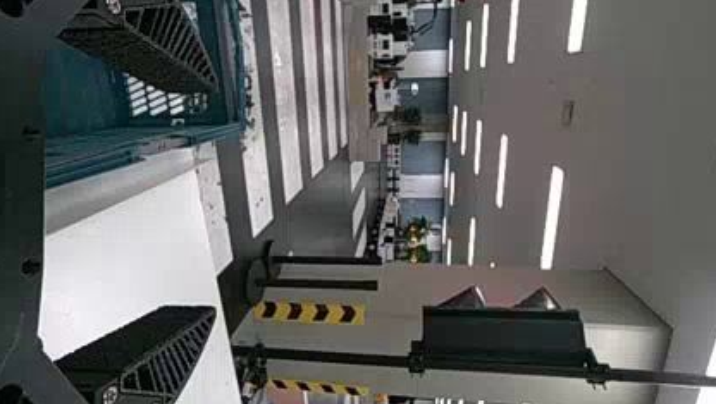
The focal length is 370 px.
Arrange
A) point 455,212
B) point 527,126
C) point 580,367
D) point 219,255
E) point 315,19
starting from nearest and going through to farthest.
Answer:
point 580,367 → point 219,255 → point 315,19 → point 527,126 → point 455,212

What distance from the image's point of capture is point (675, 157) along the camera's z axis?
2.244m

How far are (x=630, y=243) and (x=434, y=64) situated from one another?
11825mm

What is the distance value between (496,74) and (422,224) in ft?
17.583

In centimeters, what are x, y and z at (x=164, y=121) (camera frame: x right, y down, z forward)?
(-23.3, -9.8, 44.6)

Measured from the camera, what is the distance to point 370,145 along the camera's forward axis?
6830 millimetres

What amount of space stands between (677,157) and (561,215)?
5.606 ft

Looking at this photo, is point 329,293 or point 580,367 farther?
point 329,293

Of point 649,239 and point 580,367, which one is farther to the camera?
point 649,239

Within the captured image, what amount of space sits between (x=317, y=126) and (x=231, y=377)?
3881mm

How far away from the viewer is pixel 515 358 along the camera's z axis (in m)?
1.700

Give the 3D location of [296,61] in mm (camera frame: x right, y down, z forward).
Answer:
(-589, -1365, 3583)

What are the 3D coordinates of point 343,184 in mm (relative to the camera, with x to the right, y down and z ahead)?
(-242, -288, 6209)

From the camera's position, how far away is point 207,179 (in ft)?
6.696

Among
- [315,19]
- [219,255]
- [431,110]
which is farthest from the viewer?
[431,110]

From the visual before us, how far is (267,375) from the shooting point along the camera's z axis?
2.737 metres

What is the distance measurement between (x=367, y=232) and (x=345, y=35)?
201.46 inches

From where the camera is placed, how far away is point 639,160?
101.97 inches

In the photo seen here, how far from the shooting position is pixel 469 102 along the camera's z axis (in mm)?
9683

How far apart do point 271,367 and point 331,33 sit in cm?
421.4

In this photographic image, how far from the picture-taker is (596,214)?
10.369ft

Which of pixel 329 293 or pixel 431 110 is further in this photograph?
pixel 431 110

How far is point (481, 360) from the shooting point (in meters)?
1.694
